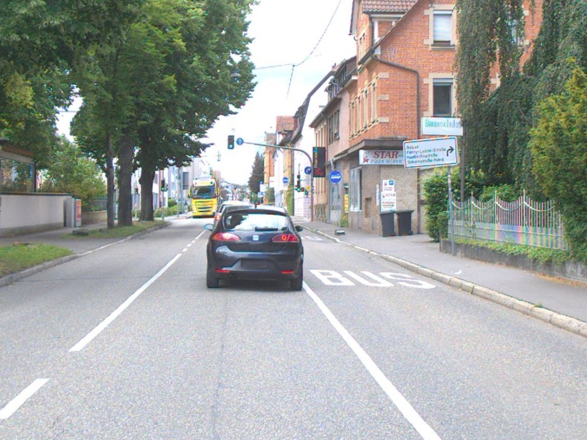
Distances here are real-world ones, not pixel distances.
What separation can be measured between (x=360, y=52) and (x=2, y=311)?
115 feet

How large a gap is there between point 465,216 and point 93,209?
39.2 metres

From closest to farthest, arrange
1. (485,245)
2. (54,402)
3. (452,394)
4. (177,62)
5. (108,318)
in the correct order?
(54,402)
(452,394)
(108,318)
(485,245)
(177,62)

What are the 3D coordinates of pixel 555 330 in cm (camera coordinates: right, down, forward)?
(330, 133, 1155)

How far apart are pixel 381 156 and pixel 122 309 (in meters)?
27.4

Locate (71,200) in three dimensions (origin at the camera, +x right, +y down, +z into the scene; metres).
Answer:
(-12.50, -1.06, 50.42)

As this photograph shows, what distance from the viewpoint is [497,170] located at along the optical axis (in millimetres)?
33354

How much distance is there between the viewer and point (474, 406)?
7.06 meters

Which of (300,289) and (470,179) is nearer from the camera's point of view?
(300,289)

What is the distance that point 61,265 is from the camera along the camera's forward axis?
22925mm

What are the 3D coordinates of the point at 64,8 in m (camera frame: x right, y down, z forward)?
(-4.23, -3.72, 16.44)

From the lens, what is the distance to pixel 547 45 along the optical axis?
89.7 feet

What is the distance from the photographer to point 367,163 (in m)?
43.7

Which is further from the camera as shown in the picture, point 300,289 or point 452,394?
point 300,289

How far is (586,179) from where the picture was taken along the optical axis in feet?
52.0

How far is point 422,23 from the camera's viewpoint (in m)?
39.8

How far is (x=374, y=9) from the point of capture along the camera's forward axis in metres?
42.5

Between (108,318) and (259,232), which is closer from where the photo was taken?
(108,318)

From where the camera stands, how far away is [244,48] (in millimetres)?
57402

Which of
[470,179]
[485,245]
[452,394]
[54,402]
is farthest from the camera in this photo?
[470,179]

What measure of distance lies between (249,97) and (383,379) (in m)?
52.7

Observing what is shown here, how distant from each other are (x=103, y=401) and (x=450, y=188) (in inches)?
1051

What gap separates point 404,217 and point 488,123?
8720 millimetres
